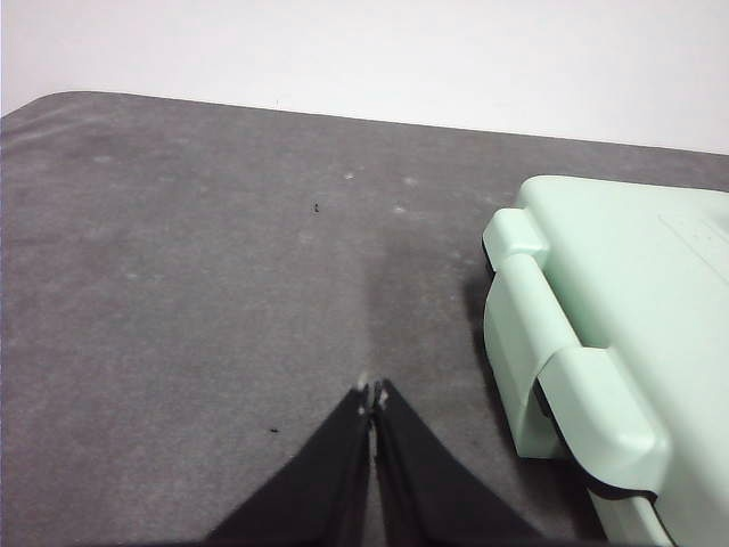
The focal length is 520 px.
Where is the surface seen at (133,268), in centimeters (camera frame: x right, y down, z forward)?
(-16.1, -0.4, 35.0)

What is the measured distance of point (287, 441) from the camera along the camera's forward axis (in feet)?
0.813

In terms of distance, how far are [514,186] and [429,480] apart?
1.668ft

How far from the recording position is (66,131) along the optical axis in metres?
0.535

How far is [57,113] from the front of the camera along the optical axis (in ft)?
1.896

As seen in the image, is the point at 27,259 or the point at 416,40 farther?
the point at 416,40

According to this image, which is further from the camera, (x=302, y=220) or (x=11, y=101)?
(x=11, y=101)

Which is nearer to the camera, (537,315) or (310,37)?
(537,315)

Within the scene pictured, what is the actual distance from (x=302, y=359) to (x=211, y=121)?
417 millimetres

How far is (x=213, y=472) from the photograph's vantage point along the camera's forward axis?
231mm

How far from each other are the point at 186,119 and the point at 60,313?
0.368 meters

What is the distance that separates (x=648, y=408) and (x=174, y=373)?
222 millimetres

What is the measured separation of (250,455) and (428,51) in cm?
56.2

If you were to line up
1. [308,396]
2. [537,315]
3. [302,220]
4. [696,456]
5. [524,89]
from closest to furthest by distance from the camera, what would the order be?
[696,456]
[537,315]
[308,396]
[302,220]
[524,89]

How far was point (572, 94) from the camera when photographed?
0.687m

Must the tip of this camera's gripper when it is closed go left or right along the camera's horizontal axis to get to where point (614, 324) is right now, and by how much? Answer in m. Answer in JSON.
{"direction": "right", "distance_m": 0.097}

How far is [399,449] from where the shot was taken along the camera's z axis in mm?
86

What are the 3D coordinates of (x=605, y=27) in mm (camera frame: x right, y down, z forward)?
(287, -305, 643)

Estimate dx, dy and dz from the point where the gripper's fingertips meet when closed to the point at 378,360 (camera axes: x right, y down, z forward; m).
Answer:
(0.002, 0.021, 0.178)

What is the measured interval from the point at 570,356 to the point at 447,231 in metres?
0.251

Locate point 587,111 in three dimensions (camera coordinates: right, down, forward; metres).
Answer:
(0.288, -0.220, 0.701)

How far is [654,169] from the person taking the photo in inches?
25.31

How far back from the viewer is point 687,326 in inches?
8.21

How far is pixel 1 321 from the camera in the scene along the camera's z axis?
293mm

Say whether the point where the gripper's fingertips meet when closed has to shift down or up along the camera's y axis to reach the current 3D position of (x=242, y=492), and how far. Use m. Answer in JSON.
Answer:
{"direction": "down", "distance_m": 0.065}

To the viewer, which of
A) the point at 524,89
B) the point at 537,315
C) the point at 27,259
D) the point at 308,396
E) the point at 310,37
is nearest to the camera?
the point at 537,315

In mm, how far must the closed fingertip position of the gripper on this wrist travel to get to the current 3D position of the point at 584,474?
99
